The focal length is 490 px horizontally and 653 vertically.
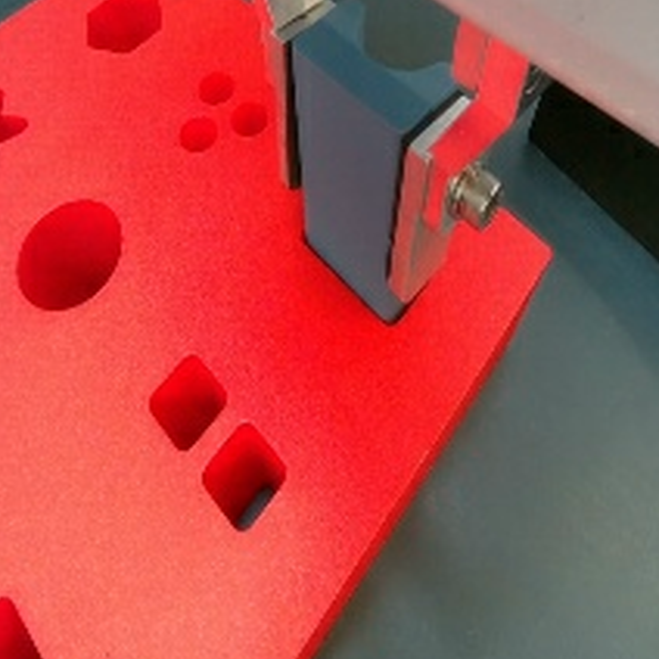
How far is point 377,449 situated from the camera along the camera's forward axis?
0.455 ft

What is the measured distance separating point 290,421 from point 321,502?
2.0 centimetres

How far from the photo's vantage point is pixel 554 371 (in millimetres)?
203

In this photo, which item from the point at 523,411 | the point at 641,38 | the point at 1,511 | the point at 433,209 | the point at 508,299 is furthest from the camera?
the point at 523,411

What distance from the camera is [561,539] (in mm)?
178

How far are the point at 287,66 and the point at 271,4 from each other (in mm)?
12

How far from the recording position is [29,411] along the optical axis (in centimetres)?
14.3

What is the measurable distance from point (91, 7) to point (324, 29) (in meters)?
0.149

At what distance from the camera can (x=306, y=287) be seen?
0.159 m

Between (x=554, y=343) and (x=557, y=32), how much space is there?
0.160m

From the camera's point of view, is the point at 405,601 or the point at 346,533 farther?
the point at 405,601

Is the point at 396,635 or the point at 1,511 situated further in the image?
the point at 396,635

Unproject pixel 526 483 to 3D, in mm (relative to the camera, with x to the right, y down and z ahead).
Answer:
(75, 44, 186)

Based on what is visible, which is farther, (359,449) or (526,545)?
(526,545)

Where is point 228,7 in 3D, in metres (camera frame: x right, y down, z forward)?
(-0.045, -0.108, 0.214)

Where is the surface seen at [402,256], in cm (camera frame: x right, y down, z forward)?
(1.9, -1.4, 12.6)

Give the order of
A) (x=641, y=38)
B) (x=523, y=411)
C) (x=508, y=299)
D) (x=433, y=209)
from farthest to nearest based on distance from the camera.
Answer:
(x=523, y=411) > (x=508, y=299) > (x=433, y=209) > (x=641, y=38)

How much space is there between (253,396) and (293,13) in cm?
8.1

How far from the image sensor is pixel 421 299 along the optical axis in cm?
15.7

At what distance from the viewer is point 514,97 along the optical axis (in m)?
0.091

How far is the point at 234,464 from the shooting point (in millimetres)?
151

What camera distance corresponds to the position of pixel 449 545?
0.177m

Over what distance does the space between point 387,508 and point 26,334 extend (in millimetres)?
119
